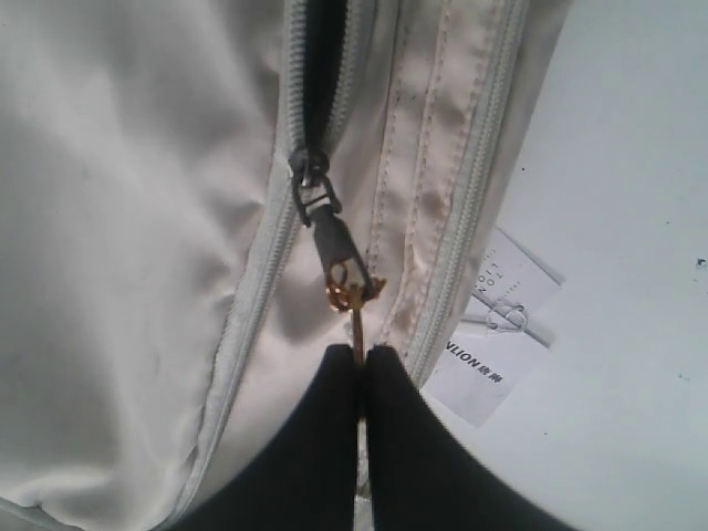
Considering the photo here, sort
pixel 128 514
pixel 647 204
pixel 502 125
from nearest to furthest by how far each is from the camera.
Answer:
pixel 502 125
pixel 128 514
pixel 647 204

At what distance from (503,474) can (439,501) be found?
31.1 cm

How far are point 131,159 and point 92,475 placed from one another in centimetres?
12.3

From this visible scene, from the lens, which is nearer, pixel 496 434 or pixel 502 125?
pixel 502 125

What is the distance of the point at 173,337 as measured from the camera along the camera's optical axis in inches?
8.32

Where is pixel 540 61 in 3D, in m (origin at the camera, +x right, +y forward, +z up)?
(0.057, 0.165, 0.054)

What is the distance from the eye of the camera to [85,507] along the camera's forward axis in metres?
0.218

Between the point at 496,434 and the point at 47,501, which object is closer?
the point at 47,501

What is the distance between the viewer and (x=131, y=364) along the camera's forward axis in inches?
8.56

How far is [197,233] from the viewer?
0.205 m

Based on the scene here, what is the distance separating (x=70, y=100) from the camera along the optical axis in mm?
213

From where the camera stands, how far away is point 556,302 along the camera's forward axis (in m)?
0.305

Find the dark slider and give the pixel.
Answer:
(310,183)

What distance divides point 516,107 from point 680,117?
151 mm

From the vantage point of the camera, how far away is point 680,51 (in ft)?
0.857

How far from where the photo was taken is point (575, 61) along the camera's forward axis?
0.892 ft

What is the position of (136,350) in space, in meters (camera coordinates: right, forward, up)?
(-0.085, 0.216, -0.043)

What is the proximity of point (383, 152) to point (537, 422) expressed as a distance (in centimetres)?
22.0
